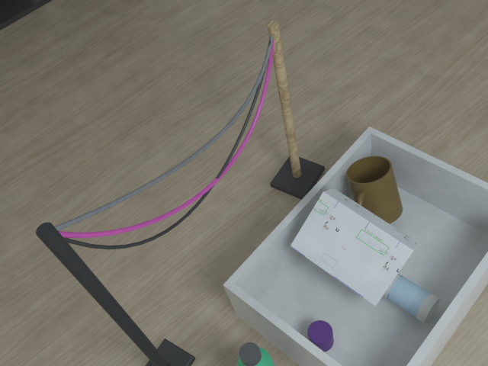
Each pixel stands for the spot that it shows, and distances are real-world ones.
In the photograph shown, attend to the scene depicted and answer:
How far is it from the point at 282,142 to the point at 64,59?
0.699 metres

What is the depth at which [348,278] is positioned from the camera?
86.0cm

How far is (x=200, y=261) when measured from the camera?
1040 millimetres

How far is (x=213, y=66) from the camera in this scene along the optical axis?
54.00 inches

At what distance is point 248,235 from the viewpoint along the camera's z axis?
1.057 meters

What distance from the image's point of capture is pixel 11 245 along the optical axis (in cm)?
114.5

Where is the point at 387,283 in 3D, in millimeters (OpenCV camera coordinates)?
(219, 152, 835)

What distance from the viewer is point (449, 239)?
97.5 cm

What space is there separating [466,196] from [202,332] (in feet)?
1.673

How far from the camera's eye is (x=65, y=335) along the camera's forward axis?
998 mm

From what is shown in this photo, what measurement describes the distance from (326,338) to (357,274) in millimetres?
114

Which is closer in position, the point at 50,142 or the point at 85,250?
the point at 85,250

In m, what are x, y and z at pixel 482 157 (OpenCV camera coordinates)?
(0.464, -0.050, 1.070)

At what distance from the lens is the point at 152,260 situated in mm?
1062

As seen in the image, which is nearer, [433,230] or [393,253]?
[393,253]

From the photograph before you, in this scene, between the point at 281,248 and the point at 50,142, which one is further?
the point at 50,142

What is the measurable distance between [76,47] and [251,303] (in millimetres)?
1000

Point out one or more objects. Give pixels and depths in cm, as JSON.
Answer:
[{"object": "box", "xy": [353, 245], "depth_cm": 85.2}, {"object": "mug", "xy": [377, 191], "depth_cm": 94.2}]
